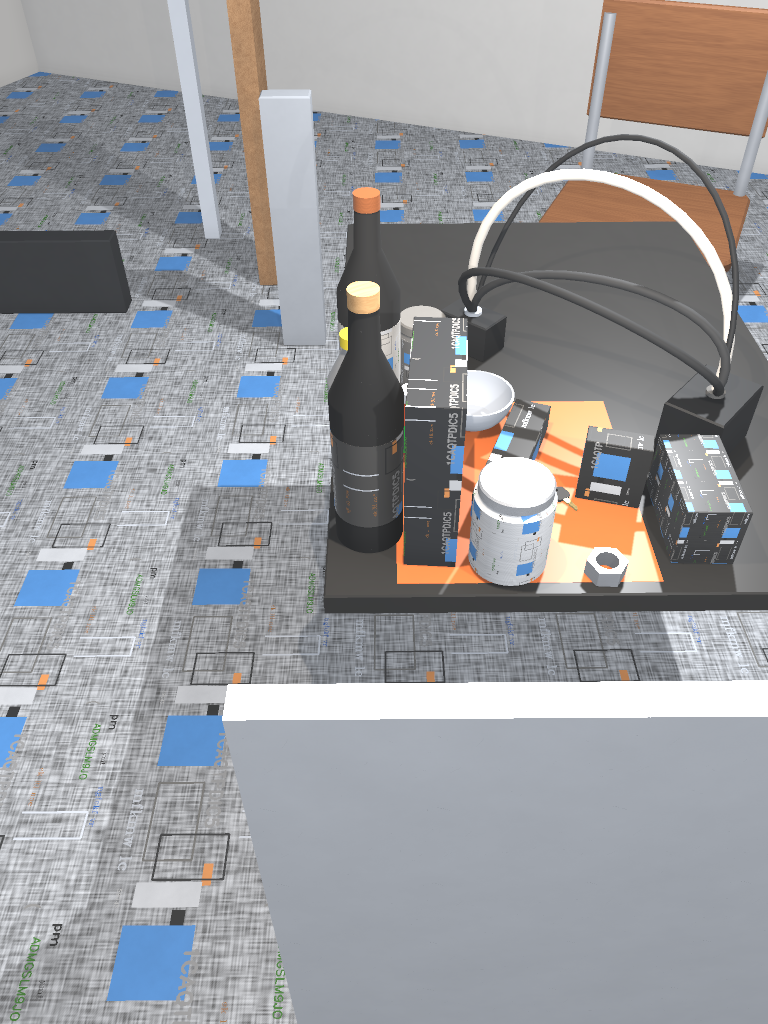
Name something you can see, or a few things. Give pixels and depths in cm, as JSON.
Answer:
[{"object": "box", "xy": [434, 440], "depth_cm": 79.3}, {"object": "bottle", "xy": [366, 432], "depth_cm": 81.2}]

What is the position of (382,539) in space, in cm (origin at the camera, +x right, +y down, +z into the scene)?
(-0.2, 3.0, 91.6)

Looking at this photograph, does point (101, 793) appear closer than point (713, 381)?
No

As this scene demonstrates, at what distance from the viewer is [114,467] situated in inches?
79.40

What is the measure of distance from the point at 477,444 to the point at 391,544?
214 mm

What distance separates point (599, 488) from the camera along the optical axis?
0.972 meters

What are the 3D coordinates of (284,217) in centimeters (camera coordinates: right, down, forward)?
(-25.6, -75.8, 215.0)

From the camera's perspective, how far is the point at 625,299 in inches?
52.65

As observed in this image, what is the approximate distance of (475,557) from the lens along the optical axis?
0.885m

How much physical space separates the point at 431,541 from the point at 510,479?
0.362 feet

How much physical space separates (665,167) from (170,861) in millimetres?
3195

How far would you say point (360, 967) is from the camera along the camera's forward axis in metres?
0.605

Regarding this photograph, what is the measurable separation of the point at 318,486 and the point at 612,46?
4.064 ft

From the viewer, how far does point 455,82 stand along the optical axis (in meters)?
3.579

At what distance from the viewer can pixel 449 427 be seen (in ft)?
2.564

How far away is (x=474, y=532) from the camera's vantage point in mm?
868

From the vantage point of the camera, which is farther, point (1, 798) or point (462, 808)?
point (1, 798)

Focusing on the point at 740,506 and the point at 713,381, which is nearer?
the point at 740,506
